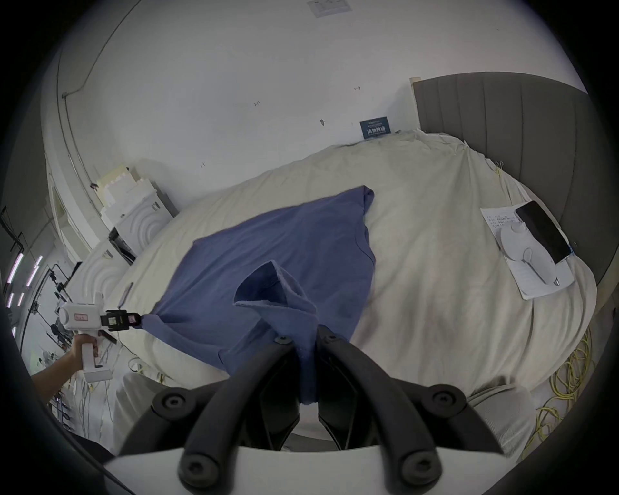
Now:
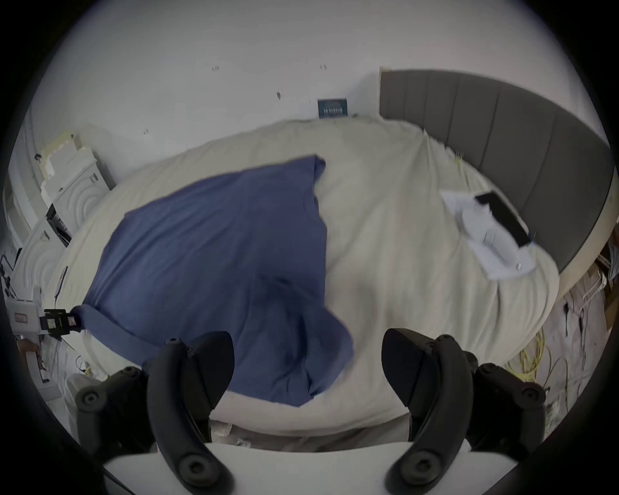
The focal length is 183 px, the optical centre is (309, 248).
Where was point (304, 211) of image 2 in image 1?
[355, 243]
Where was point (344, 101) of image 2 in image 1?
[385, 119]
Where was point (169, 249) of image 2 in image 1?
[239, 276]
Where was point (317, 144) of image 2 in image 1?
[365, 172]
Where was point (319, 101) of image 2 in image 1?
[361, 123]
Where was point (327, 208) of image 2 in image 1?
[376, 240]
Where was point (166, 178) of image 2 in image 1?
[229, 210]
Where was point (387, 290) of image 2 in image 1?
[425, 314]
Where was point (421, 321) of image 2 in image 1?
[452, 344]
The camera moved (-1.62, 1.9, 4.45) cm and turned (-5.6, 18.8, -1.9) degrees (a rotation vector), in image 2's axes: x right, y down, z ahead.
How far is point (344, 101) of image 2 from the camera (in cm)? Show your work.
Same point in image 1: (385, 119)
Lens distortion: too large to triangulate
Depth by eye ~ 86.2 cm
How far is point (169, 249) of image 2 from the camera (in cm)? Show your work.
Same point in image 1: (239, 276)
Lens distortion: too large to triangulate
Depth by eye ~ 28.1 cm
